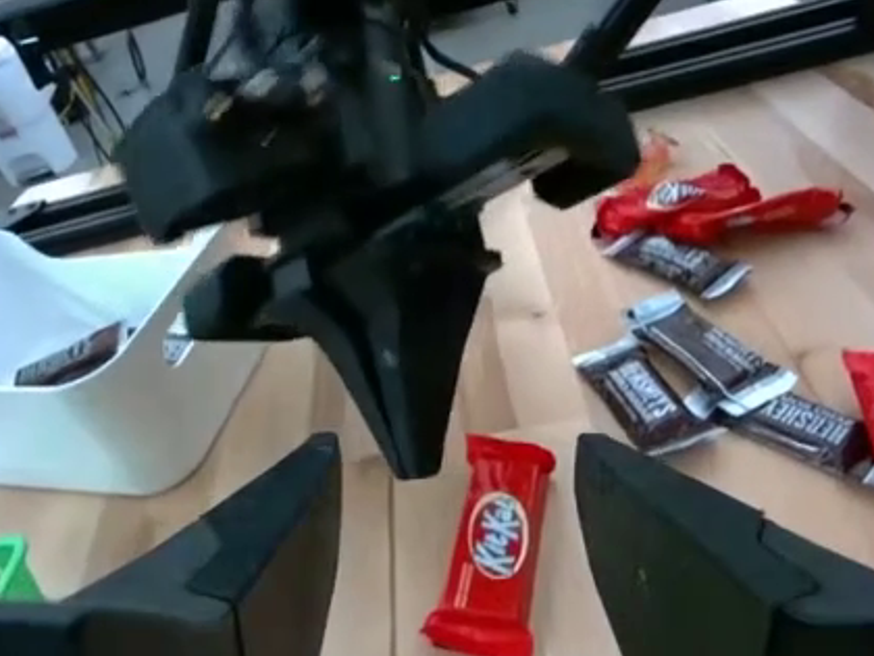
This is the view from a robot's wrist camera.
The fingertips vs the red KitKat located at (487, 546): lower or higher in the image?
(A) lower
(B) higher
(B)
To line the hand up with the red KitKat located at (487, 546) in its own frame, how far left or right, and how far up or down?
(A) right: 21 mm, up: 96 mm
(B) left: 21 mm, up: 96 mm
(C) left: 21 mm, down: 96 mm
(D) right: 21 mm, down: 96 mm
(D)
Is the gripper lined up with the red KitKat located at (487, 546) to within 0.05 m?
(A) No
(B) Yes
(A)
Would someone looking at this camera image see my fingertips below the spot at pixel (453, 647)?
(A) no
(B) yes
(A)
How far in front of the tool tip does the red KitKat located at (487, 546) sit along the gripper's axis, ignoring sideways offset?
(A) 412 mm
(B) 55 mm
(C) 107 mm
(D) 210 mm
(C)
